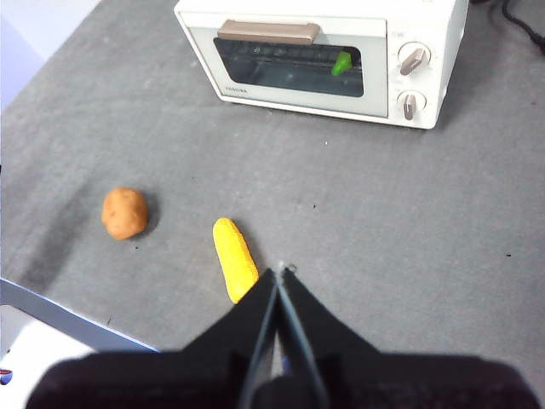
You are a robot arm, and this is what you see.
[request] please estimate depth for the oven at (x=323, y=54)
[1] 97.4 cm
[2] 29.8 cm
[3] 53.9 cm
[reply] [3]
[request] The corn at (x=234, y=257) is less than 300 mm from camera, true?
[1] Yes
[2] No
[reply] [2]
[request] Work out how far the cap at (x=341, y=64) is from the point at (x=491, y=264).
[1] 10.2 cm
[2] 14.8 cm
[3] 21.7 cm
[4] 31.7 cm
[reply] [4]
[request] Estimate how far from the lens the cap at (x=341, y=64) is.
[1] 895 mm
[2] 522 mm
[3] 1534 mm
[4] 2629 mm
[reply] [2]
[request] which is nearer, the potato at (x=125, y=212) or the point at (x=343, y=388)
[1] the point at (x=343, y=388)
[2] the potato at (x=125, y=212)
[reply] [1]
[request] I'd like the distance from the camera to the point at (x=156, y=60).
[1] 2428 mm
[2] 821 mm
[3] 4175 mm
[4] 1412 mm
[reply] [2]
